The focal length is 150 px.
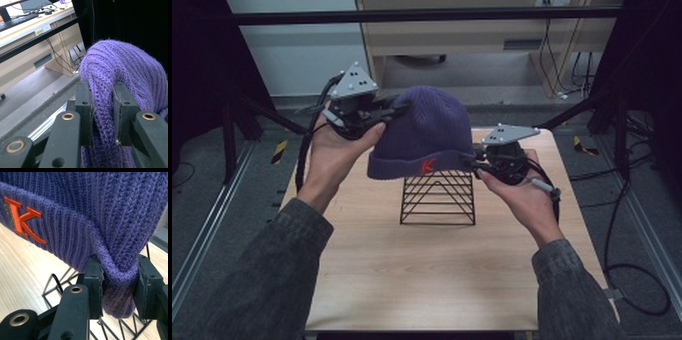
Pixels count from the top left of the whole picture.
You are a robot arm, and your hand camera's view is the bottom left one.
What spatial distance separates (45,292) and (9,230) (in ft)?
0.858

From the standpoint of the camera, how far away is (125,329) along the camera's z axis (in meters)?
0.290

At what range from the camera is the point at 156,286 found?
0.070 meters

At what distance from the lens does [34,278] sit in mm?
378

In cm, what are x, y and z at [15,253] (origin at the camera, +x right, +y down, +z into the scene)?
(-18.0, -0.6, 43.3)

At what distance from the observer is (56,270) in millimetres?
392

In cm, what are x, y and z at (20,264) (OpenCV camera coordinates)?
(-15.8, 2.0, 40.7)

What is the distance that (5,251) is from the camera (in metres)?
0.438

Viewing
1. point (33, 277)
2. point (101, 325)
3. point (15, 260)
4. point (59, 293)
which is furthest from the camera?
point (15, 260)

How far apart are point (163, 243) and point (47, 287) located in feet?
4.162

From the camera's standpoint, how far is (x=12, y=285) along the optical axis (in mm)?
366

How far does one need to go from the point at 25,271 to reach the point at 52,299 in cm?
10.4

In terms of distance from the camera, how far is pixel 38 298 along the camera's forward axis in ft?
1.120

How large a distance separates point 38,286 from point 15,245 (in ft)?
0.519

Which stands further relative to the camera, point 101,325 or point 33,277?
point 33,277

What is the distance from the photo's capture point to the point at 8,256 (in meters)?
0.425

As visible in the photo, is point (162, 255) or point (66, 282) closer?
point (66, 282)
